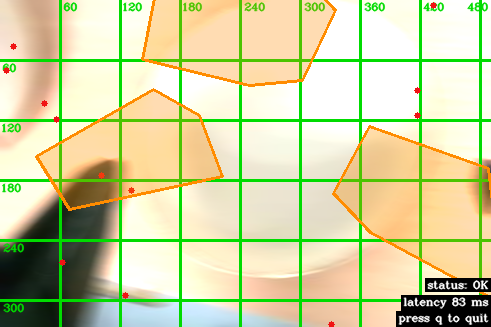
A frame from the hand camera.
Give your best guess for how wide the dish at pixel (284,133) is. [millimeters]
140 mm
